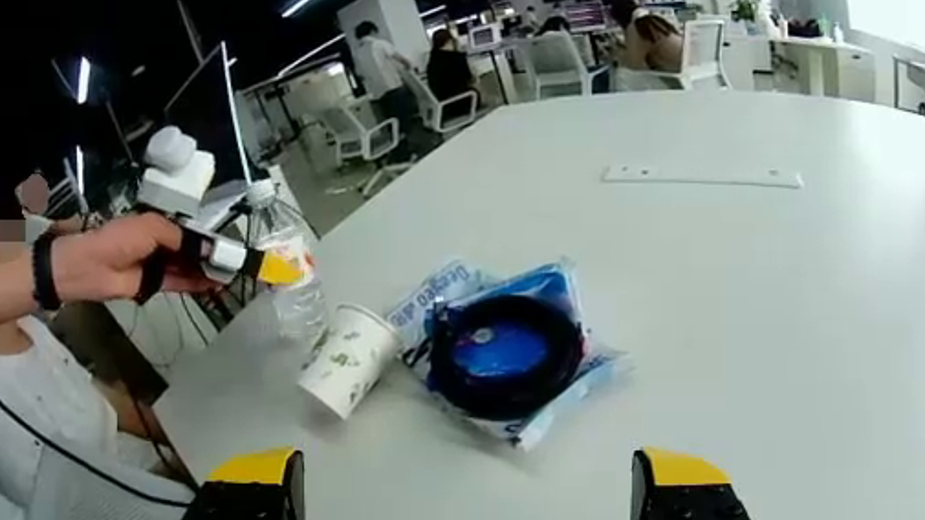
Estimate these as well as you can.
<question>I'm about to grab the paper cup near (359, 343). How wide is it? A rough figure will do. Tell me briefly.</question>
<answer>Roughly 0.06 meters.</answer>
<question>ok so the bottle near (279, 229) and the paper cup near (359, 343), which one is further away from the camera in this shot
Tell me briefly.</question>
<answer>the bottle</answer>
